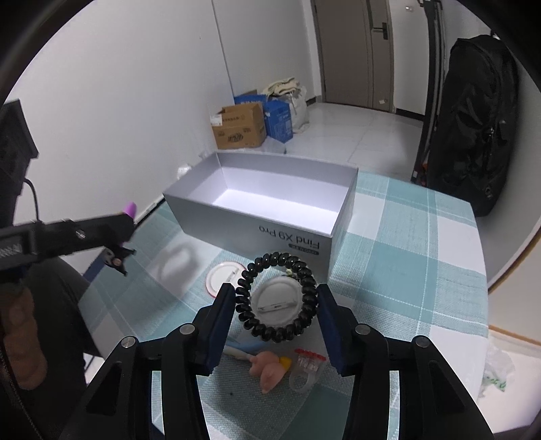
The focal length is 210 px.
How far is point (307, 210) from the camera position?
0.239 m

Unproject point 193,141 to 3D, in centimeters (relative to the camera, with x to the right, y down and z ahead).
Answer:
(-46.0, -52.1, 102.1)

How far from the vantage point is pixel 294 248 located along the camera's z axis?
15.5 centimetres

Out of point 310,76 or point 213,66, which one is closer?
point 213,66

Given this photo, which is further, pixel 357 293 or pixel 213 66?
pixel 213 66

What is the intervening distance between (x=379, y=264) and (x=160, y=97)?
110.2 cm

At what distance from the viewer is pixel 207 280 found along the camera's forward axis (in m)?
0.189

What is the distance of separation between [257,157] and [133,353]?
224 millimetres

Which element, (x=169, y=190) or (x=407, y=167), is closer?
(x=169, y=190)

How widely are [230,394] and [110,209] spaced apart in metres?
0.980

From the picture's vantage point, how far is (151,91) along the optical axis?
67.8 centimetres

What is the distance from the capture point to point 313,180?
0.217 m

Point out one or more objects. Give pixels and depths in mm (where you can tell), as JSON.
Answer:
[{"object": "black coiled hair tie", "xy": [307, 280]}, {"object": "box", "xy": [236, 226], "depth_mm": 172}, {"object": "clear ring", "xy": [305, 367]}, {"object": "white pin badge", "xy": [277, 305], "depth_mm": 139}, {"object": "checked cloth", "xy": [406, 270], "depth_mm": 165}]

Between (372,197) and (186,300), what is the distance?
0.243m

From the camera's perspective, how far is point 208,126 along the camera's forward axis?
1063 millimetres

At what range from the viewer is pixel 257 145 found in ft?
3.467

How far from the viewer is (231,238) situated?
19.0 centimetres

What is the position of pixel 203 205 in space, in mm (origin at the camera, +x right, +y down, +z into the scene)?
(-64, -25, 174)
